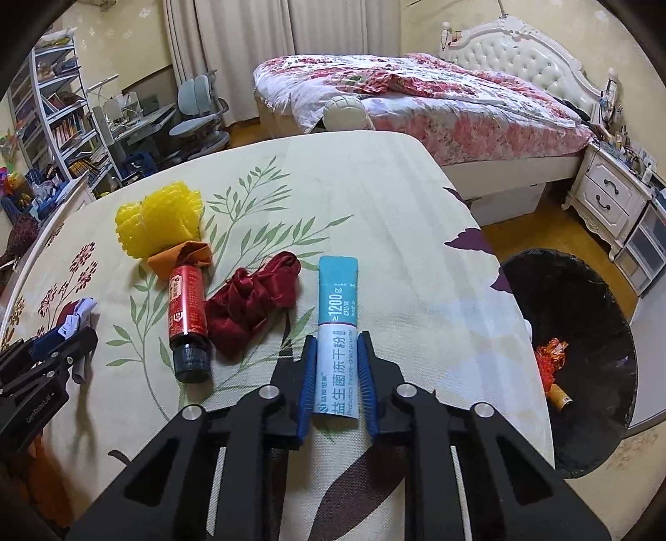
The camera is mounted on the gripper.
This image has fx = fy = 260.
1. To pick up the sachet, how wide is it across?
~19 mm
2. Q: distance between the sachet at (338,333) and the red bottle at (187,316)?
~79 mm
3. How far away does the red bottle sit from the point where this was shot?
~117 mm
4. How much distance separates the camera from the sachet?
~121 mm
